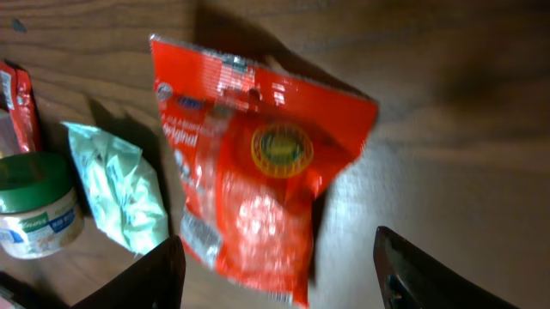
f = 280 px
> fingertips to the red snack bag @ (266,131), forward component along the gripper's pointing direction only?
5.3 centimeters
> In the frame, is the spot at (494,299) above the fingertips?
No
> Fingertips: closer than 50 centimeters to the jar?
Yes
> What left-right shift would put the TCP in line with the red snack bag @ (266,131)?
Left: 0.3 centimeters
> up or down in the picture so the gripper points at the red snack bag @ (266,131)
Up
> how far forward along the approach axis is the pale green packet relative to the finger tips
10.6 centimeters
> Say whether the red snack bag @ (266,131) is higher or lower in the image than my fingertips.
Higher
